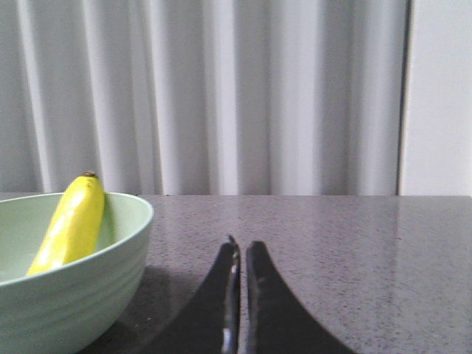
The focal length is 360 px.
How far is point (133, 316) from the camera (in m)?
0.325
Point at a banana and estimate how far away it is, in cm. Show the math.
Location: (71, 236)
Edge pixels: (51, 219), (96, 240)
Size in pixels = sqrt((96 - 51)**2 + (240 - 219)**2) = 50 px
True size ~ 4.5 cm
Distance = focal length * true size / size in pixels = 360 * 4.5 / 50 = 32.4 cm
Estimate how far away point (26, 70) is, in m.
0.716
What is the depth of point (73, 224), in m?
0.327
